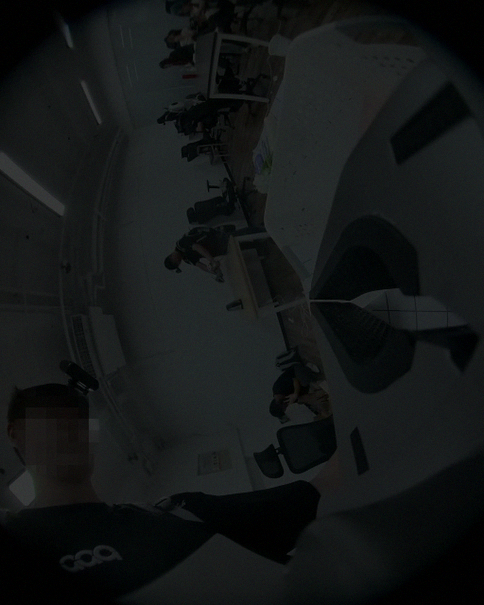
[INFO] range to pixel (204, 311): 2.4 metres
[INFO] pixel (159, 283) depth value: 2.2 metres
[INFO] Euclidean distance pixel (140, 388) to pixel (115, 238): 2.9 metres
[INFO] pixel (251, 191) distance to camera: 2.0 metres
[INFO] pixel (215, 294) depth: 2.4 metres
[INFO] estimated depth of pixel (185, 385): 2.2 metres
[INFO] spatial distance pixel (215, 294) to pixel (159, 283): 1.0 metres
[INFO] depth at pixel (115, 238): 2.1 metres
